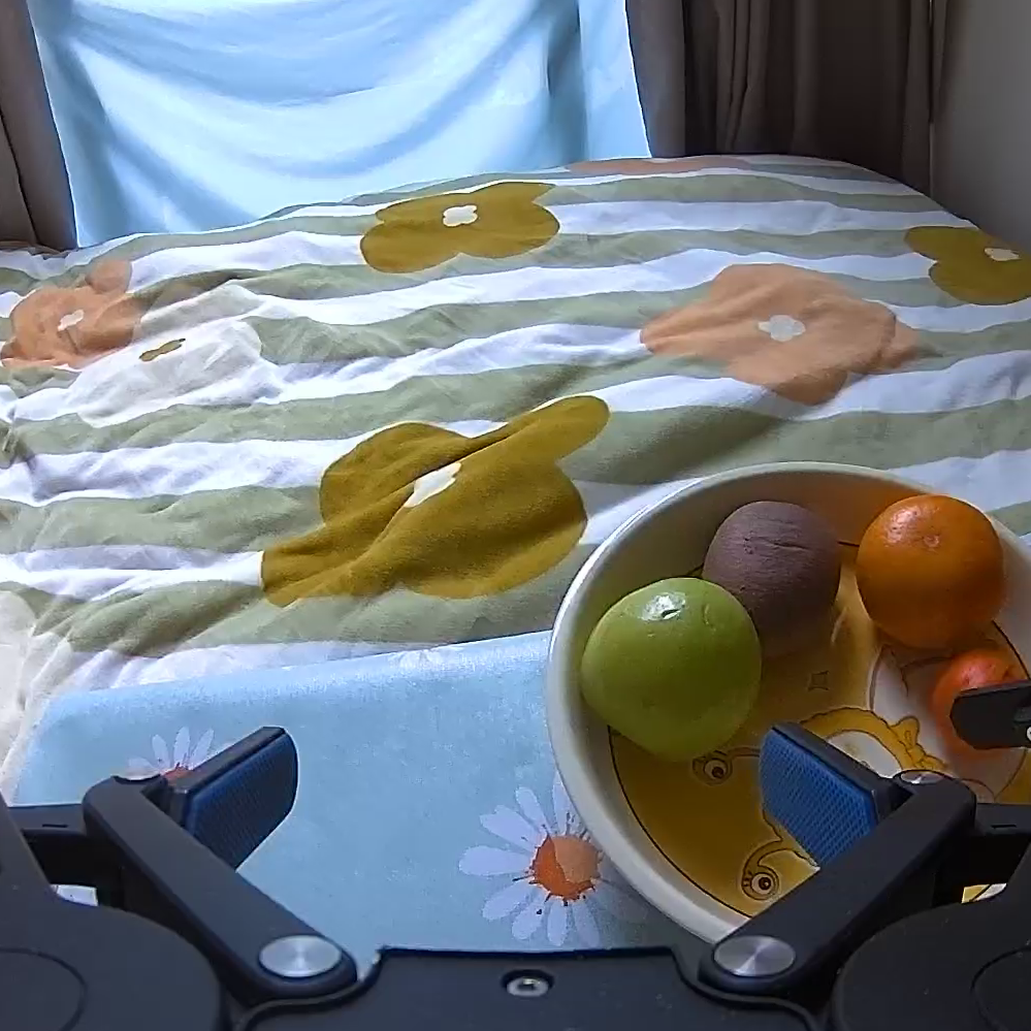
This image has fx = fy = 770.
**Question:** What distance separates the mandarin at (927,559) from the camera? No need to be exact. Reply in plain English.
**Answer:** 235 mm, roughly.

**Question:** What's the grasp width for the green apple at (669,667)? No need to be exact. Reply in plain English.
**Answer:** Looks like 53 mm.

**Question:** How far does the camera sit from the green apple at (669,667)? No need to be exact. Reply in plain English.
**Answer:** It's 215 mm away.

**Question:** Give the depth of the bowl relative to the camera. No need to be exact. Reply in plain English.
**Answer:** Roughly 223 mm.

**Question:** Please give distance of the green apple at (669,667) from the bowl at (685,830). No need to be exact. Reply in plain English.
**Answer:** Best guess: 53 mm.

